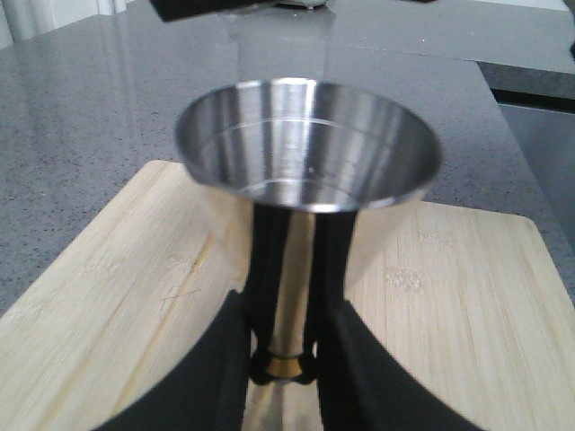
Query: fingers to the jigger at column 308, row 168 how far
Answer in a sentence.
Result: Measured at the fingertips, my distance to the jigger at column 308, row 168 is 4.1 cm.
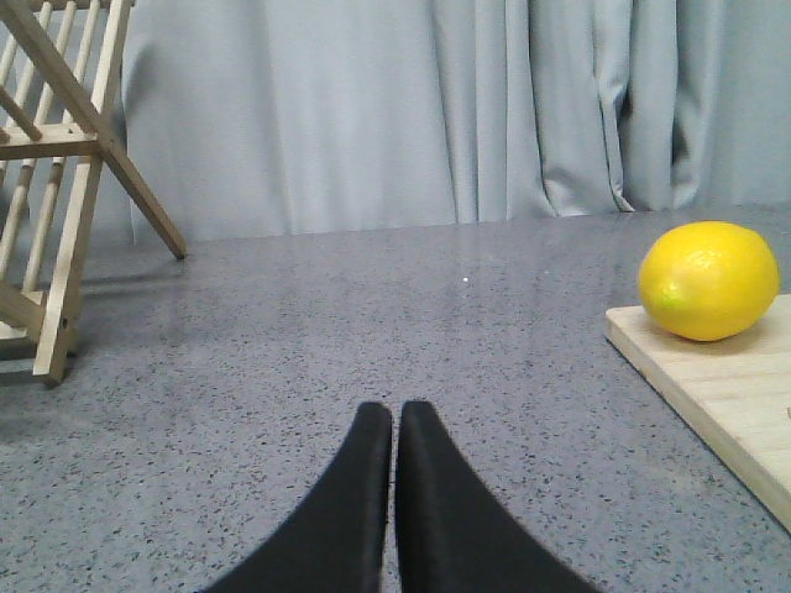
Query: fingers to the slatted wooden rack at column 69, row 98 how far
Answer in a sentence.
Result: Measured at the fingertips, my distance to the slatted wooden rack at column 69, row 98 is 39.8 cm.
